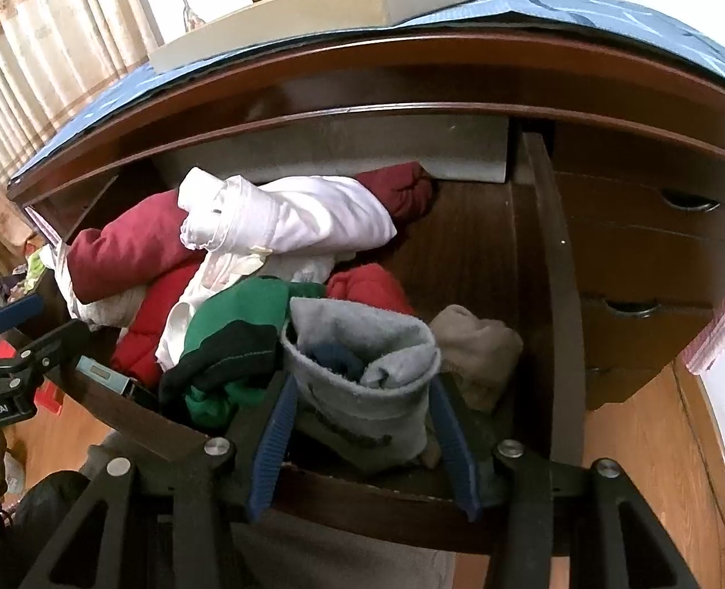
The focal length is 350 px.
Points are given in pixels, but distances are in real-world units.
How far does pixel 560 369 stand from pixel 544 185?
0.097 m

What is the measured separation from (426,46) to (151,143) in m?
0.253

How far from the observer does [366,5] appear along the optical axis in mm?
135

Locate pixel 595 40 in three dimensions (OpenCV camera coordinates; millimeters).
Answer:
(134, -144, 121)

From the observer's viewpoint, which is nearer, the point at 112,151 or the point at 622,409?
the point at 112,151

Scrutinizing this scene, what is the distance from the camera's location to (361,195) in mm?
214

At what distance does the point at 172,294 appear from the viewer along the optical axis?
8.26 inches

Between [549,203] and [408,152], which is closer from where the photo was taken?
[549,203]

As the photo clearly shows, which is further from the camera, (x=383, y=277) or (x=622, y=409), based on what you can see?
(x=622, y=409)

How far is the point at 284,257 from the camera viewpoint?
181mm

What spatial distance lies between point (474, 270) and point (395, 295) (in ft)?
0.276

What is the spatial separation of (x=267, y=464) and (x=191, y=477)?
0.020 metres

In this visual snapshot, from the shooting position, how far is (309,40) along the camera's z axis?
0.550 feet

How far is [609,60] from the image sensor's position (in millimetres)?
114

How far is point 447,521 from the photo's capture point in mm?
75

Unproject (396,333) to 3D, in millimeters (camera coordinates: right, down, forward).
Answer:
(10, 12, 105)

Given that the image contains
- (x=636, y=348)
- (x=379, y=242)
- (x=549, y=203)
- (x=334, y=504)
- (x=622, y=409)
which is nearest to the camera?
(x=334, y=504)

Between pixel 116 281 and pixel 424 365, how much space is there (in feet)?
0.709

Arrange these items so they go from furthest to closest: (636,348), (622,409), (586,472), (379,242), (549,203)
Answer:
1. (622,409)
2. (636,348)
3. (379,242)
4. (549,203)
5. (586,472)

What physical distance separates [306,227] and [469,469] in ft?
0.461

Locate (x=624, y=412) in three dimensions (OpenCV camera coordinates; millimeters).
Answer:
(641, 290, 625)

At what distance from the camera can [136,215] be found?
0.679 ft

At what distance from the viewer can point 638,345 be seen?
0.377 meters
